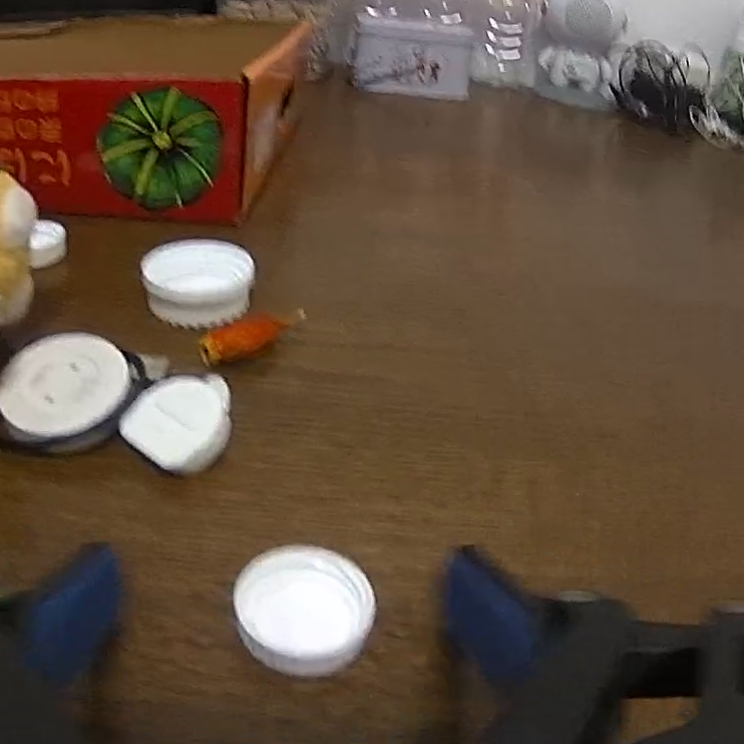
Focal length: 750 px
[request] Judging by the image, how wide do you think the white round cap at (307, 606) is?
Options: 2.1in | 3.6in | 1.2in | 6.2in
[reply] 1.2in
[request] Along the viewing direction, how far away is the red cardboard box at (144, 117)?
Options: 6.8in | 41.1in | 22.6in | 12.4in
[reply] 12.4in
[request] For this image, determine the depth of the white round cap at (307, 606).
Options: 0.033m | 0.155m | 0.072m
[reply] 0.155m
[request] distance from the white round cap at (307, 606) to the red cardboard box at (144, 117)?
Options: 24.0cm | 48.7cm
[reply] 24.0cm
